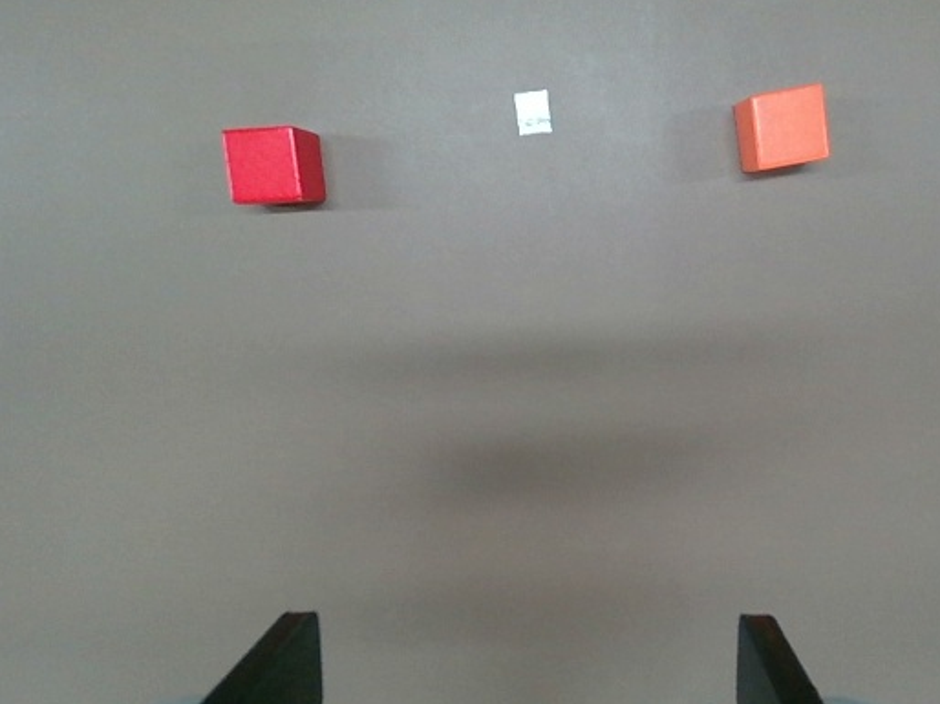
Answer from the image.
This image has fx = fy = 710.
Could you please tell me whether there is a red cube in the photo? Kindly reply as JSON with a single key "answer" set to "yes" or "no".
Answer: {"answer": "yes"}
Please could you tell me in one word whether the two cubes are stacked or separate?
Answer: Separate
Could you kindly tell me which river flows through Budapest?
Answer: The Danube flows through Budapest.
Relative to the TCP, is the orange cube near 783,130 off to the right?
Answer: Yes.
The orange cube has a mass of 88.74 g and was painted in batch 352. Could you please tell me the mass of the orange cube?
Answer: The orange cube has a mass of 88.74 g.
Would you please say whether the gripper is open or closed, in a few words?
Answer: The gripper is open.
